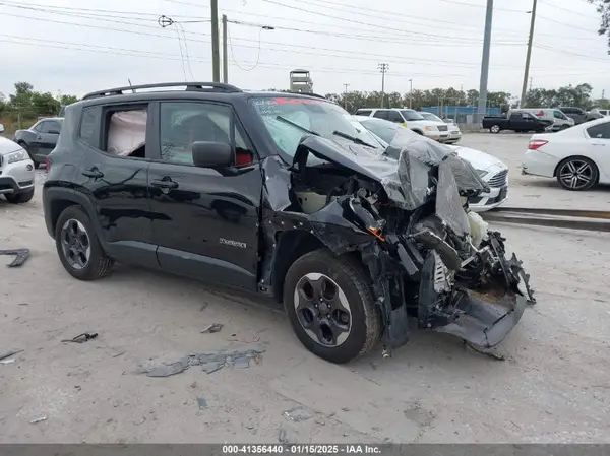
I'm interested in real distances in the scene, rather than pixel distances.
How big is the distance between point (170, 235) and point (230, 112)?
1.16 meters

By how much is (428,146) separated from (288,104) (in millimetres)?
1281

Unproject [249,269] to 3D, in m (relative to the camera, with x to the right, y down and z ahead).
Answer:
(-0.41, 0.31, 3.83)

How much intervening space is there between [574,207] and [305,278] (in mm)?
6989

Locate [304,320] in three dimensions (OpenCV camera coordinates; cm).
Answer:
(0, 65, 363)

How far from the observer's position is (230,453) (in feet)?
8.83

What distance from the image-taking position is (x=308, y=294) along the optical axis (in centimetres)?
356

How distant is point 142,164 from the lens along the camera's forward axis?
4449mm

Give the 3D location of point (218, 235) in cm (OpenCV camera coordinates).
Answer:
(-67, 5, 396)

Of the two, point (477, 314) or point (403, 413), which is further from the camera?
point (477, 314)

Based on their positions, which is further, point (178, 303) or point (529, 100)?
point (529, 100)

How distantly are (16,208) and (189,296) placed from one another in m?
6.41

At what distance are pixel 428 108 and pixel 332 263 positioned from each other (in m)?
49.2

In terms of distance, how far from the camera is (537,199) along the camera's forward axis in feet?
31.5

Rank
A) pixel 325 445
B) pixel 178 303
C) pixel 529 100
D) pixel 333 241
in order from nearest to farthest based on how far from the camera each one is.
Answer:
1. pixel 325 445
2. pixel 333 241
3. pixel 178 303
4. pixel 529 100

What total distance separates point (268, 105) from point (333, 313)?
175 cm

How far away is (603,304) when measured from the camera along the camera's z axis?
4.53m

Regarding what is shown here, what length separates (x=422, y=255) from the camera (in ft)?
10.9

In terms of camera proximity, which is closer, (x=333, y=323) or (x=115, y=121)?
(x=333, y=323)

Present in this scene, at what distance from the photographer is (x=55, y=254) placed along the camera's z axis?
636cm

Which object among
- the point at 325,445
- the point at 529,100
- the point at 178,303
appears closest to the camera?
the point at 325,445

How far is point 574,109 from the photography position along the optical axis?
1558 inches

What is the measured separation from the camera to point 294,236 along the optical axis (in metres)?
3.61
